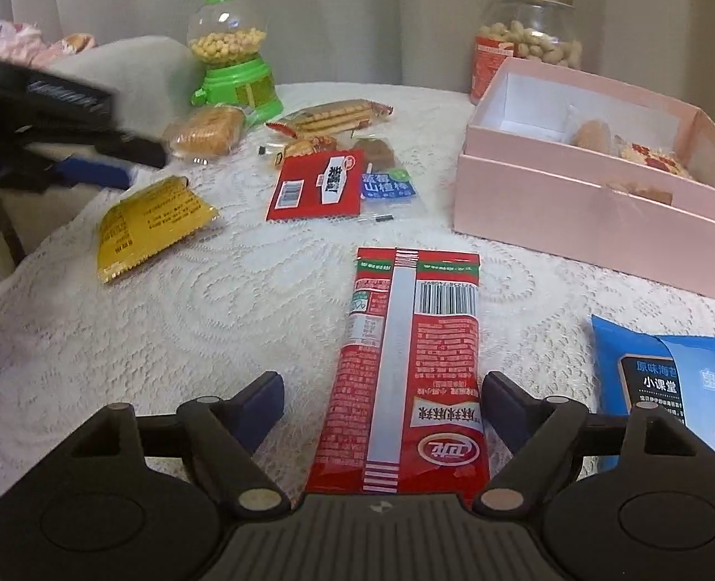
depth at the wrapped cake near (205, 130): 31.2 centimeters
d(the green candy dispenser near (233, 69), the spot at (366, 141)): 17.2 centimeters
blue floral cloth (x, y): No blue floral cloth in this image
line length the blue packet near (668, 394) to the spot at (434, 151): 25.2 centimeters
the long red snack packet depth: 16.4 centimeters
